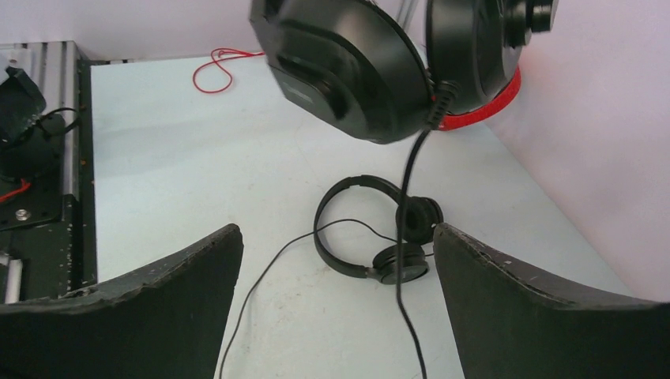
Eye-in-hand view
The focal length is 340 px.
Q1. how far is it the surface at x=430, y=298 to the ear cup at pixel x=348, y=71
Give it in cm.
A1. Roughly 39.4 cm

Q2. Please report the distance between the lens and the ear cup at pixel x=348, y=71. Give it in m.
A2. Roughly 0.138 m

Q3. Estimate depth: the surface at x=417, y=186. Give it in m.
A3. Roughly 0.573 m

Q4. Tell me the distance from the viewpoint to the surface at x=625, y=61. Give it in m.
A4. Roughly 0.470 m

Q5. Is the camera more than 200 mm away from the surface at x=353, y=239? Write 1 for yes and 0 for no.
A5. 1

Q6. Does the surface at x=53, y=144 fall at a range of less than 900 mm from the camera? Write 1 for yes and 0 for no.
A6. 1

